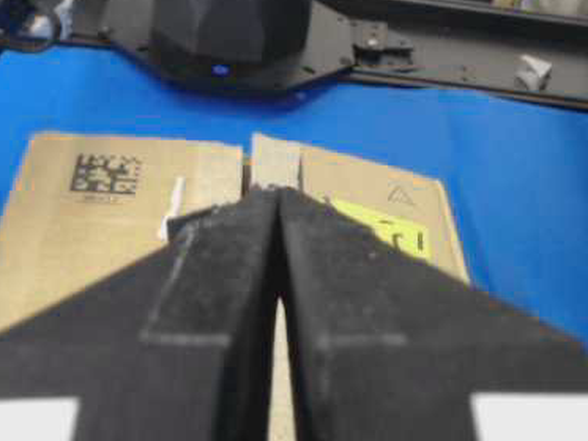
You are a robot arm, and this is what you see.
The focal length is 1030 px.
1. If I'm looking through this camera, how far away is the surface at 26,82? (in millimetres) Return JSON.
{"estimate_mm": 756}
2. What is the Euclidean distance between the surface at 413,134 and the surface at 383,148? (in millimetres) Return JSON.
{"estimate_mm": 35}
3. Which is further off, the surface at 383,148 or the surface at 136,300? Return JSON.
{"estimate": "surface at 383,148"}
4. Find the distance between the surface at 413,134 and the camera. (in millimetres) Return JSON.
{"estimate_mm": 771}
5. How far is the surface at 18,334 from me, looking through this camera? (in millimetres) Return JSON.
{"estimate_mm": 101}
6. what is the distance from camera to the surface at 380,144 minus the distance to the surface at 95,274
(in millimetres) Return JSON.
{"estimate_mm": 335}
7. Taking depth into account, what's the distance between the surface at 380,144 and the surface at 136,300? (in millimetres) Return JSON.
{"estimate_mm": 649}
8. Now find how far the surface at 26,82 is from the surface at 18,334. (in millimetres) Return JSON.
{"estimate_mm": 687}
